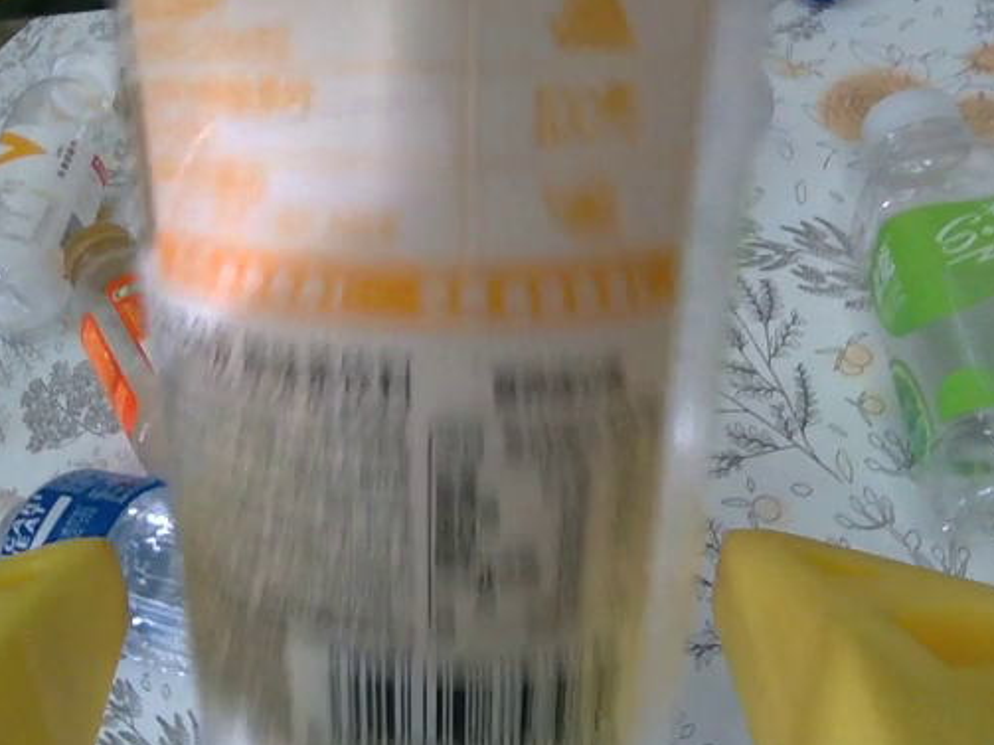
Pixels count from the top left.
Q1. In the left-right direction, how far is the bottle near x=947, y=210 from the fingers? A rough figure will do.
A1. Approximately 0.17 meters to the right.

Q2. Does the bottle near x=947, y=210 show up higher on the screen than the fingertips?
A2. Yes.

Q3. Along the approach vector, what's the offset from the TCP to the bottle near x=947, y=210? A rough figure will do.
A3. Something like 0.16 meters.

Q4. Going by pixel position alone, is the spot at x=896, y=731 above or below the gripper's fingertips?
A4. The spot at x=896, y=731 appears below the gripper's fingertips in the picture.

